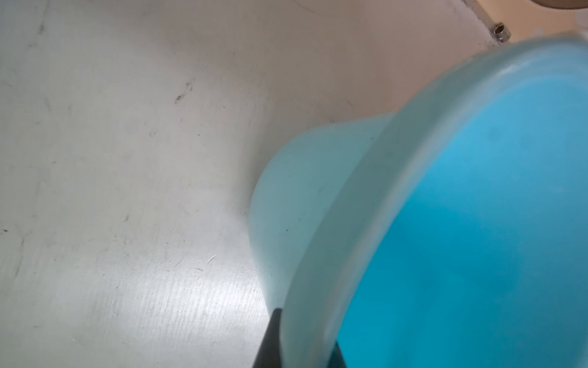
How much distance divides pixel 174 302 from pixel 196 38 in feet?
0.76

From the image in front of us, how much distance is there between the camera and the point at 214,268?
0.25 meters

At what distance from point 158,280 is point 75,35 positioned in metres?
0.20

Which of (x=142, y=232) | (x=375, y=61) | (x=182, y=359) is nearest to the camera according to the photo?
(x=142, y=232)

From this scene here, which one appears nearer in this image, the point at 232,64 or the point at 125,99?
the point at 125,99

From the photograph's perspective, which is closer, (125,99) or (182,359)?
(125,99)

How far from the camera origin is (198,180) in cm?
22.8

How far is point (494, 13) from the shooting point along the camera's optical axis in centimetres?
37.4

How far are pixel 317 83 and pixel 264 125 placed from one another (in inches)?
2.96

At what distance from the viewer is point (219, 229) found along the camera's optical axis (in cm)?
24.4

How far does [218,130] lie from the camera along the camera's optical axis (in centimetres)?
22.9

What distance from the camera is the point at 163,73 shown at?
0.20 metres

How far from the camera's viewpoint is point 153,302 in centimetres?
22.9

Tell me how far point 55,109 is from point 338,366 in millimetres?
241

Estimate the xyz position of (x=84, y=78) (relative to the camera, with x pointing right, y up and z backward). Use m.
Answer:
(-0.158, 0.075, -0.184)

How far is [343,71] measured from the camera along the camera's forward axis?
0.906 ft

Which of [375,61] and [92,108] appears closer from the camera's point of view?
[92,108]

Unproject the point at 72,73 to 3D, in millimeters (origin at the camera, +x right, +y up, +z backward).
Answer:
(-164, 77, -181)

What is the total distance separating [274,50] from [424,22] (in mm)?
225

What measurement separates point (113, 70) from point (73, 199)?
3.93 inches

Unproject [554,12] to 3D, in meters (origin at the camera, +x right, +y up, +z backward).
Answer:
(0.393, 0.242, -0.350)

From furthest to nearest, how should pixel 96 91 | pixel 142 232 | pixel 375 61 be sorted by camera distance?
pixel 375 61 → pixel 142 232 → pixel 96 91

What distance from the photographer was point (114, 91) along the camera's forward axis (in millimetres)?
193
